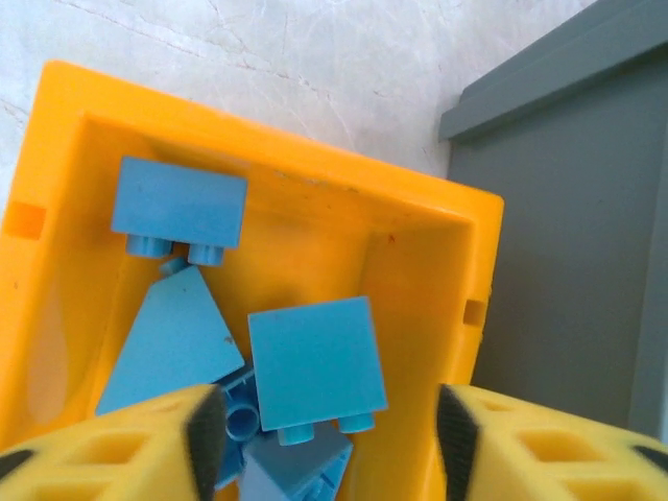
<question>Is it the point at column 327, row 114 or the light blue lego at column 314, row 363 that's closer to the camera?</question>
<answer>the light blue lego at column 314, row 363</answer>
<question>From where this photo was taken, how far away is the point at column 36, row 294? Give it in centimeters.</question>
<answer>8.6 cm</answer>
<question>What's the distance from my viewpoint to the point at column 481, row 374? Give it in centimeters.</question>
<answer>13.9 cm</answer>
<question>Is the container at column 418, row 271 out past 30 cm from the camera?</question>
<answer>no</answer>
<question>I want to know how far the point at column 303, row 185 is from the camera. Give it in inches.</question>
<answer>4.5 in</answer>
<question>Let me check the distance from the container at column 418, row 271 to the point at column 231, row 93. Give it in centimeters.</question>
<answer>10.7 cm</answer>
